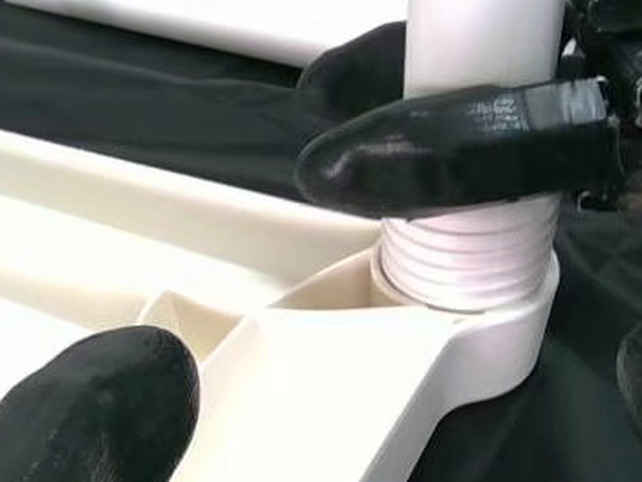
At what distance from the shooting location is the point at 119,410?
0.250 ft

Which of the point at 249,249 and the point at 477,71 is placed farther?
the point at 249,249

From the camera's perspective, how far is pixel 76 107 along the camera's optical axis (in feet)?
1.371

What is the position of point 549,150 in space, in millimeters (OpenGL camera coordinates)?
(49, 19, -157)

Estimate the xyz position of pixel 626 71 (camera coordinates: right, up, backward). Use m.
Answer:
(0.067, 0.037, -0.160)

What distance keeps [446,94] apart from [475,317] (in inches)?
2.51

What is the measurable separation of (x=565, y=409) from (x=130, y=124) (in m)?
0.274

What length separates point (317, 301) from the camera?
0.711 feet

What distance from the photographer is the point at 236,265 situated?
0.248m

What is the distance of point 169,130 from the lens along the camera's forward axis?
1.259 ft

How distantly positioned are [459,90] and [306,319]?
0.250 feet

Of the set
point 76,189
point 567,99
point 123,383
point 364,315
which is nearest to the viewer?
point 123,383

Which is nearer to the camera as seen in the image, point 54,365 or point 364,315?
point 54,365

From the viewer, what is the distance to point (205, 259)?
0.828 feet

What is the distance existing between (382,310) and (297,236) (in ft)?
0.144

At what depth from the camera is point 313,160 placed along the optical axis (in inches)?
6.79

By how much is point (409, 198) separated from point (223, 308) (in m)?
0.082

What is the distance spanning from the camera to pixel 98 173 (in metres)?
0.263

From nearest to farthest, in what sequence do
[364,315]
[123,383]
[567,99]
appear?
[123,383]
[567,99]
[364,315]

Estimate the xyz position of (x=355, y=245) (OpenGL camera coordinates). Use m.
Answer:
(0.011, -0.002, -0.224)

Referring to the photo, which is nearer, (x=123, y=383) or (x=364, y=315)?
(x=123, y=383)

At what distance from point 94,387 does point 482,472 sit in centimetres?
14.5

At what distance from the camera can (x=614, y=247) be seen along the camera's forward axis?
27.8cm
